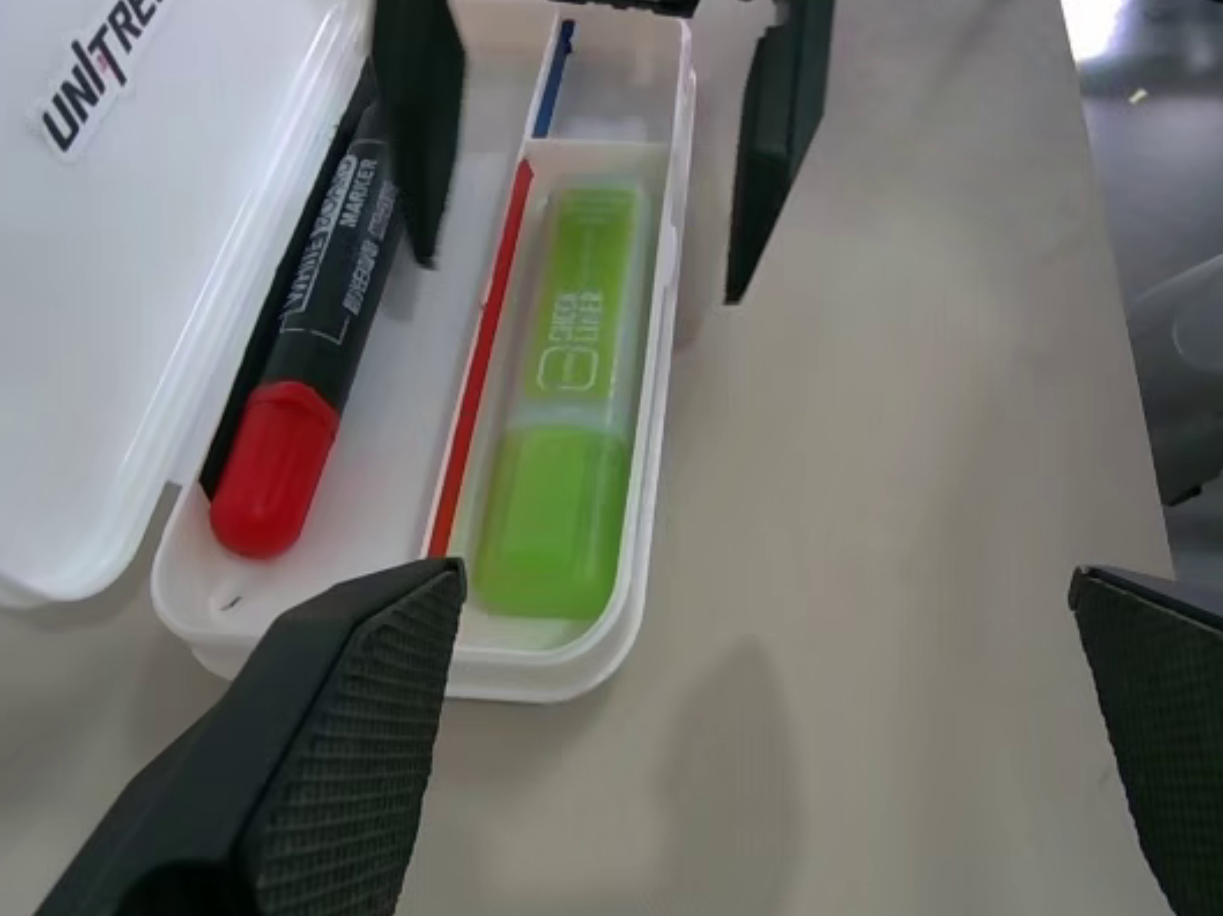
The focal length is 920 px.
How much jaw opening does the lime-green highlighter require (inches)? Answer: 1.0 inches
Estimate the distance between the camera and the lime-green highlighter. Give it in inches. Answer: 6.6 inches
